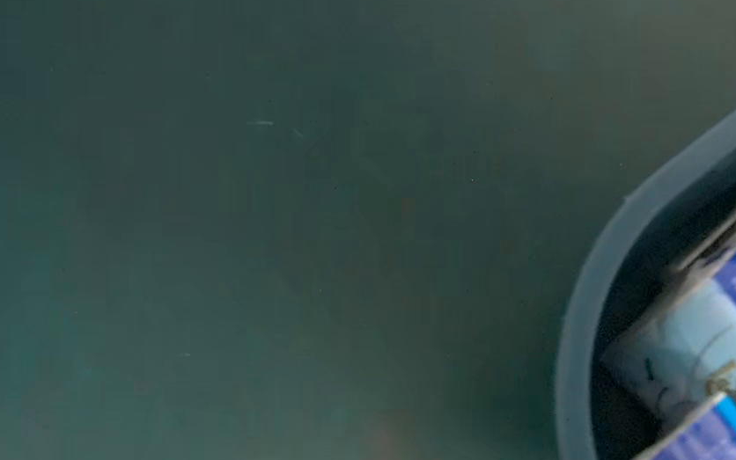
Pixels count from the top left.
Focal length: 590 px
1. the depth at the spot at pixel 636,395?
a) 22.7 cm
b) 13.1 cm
b)
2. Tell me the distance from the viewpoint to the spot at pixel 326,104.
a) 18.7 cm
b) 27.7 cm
a)
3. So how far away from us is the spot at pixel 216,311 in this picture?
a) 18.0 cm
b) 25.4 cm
a)
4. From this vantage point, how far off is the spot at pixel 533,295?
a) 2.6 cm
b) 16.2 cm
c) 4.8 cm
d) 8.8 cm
b)
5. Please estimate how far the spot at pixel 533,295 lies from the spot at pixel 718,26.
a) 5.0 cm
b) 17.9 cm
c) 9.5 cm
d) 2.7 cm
c)
